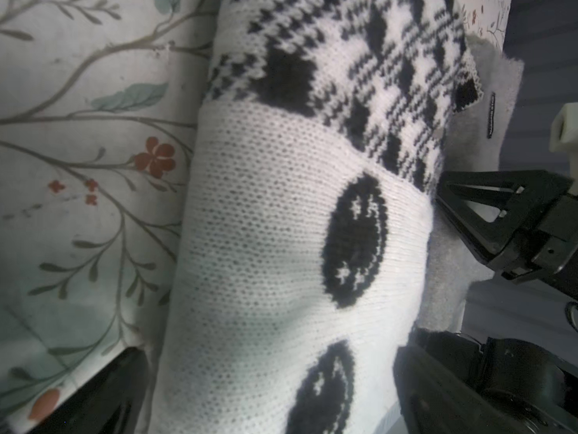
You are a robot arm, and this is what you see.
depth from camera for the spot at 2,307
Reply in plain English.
From the viewpoint of this photo, the spot at 2,307 is 0.075m away.
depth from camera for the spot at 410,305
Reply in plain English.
From the viewpoint of this photo, the spot at 410,305 is 0.201m away.
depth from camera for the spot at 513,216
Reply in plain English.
From the viewpoint of this photo, the spot at 513,216 is 0.209m away.
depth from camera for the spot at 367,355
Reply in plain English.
From the viewpoint of this photo, the spot at 367,355 is 0.158m away.
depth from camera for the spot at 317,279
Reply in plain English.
From the viewpoint of this photo, the spot at 317,279 is 0.110m away.
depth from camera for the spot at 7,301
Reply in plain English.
From the viewpoint of this photo, the spot at 7,301 is 0.075m away.
